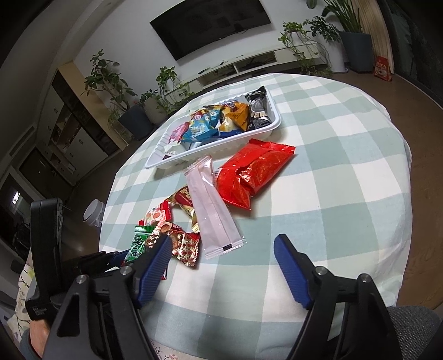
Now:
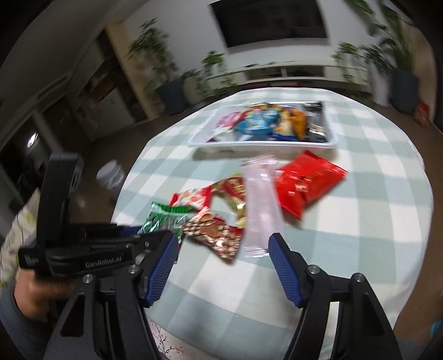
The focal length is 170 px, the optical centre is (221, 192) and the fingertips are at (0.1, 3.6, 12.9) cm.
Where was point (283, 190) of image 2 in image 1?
[225, 186]
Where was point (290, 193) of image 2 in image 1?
[232, 187]
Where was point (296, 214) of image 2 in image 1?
[243, 206]
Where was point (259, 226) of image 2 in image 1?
[210, 226]
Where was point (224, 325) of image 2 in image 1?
[200, 327]
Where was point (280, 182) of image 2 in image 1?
[220, 179]
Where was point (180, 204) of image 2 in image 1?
[147, 224]
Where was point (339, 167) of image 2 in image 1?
[286, 145]
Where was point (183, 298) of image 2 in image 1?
[162, 308]
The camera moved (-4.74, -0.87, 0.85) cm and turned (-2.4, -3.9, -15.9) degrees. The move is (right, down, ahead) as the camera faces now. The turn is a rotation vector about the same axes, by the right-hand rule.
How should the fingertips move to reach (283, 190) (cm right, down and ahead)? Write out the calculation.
In image 1: (225, 186)
Lens distortion: too large to triangulate
Estimated depth: about 17.2 cm
Right of the camera: about 6.6 cm
Down from the camera: about -0.2 cm
Offset = (right, down, depth) - fingertips = (6.6, -0.2, 17.2) - (0.1, 3.6, 12.9) = (6.5, -3.8, 4.3) cm
Between the fingers? no
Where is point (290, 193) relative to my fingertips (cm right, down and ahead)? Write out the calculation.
In image 1: (232, 187)
Lens distortion: too large to triangulate
Estimated depth: about 16.9 cm
Right of the camera: about 7.2 cm
Down from the camera: about 0.1 cm
Offset = (right, down, depth) - fingertips = (7.2, 0.1, 16.9) - (0.1, 3.6, 12.9) = (7.1, -3.5, 4.0) cm
Between the fingers? no
